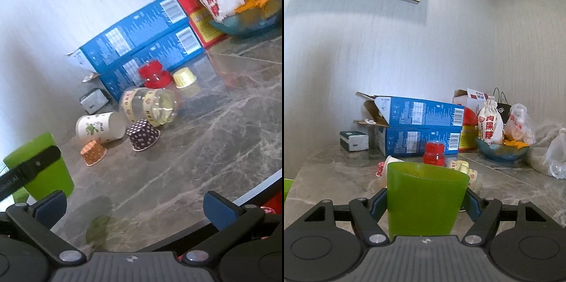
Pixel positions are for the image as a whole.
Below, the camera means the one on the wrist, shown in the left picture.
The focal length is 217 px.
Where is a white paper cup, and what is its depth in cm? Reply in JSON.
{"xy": [100, 131], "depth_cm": 38.3}
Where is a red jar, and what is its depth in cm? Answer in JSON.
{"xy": [155, 75], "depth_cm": 47.6}
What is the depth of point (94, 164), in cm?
37.7
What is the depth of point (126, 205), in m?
0.235
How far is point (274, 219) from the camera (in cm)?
7.7
